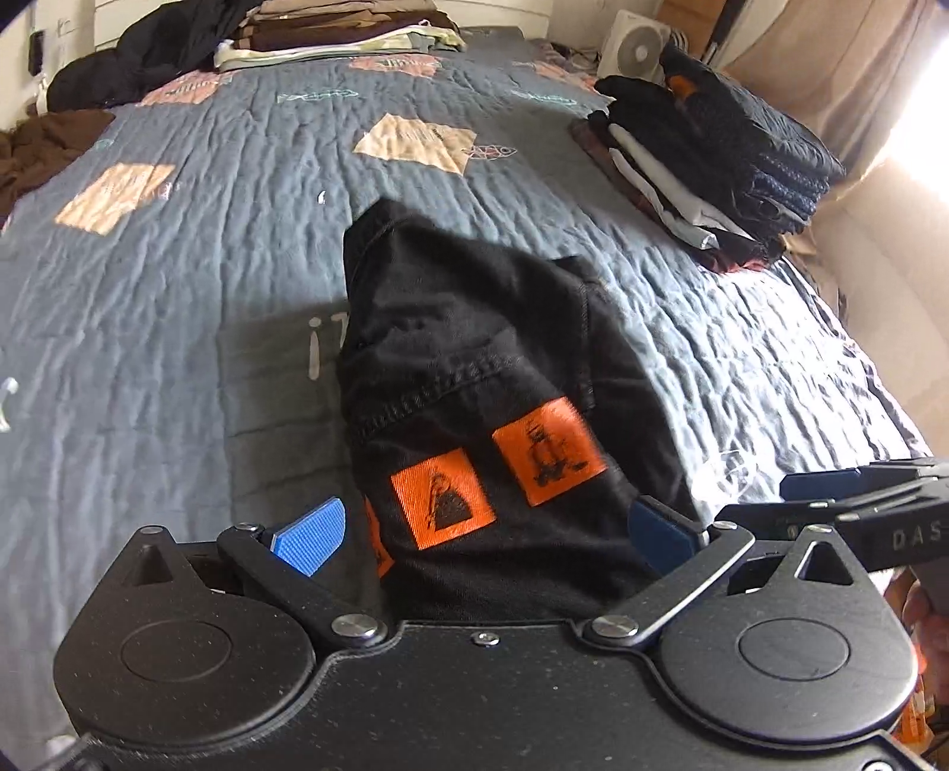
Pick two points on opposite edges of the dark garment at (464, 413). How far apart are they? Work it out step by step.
Real size ~ 21.0 cm
Endpoints: (349, 443), (642, 369)
Size in pixels = sqrt((642 - 349)**2 + (443 - 369)**2) = 302 px
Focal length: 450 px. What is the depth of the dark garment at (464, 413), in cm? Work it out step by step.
Depth = focal length * real size / size in pixels = 450 * 21.0 / 302 = 31.3 cm
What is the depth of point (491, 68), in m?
0.97
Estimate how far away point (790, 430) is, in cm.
45.1
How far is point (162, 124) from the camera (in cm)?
59.0
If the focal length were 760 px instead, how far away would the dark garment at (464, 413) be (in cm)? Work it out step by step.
Depth = focal length * real size / size in pixels = 760 * 21.0 / 302 = 52.8 cm
